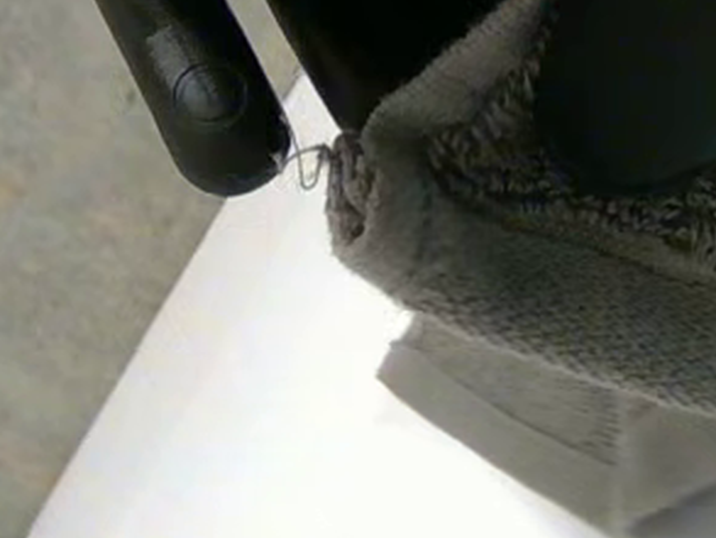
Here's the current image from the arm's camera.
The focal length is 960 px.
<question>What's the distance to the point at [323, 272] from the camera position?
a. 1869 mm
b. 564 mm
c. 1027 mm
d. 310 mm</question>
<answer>b</answer>
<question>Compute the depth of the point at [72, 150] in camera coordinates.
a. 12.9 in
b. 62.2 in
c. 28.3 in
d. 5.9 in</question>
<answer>c</answer>
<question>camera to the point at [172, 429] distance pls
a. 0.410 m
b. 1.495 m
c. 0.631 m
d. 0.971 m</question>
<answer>c</answer>
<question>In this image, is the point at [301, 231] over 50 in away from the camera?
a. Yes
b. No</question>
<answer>b</answer>
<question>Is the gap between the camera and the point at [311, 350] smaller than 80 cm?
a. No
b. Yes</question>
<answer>b</answer>
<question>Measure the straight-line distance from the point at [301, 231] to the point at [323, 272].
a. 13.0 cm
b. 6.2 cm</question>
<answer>b</answer>
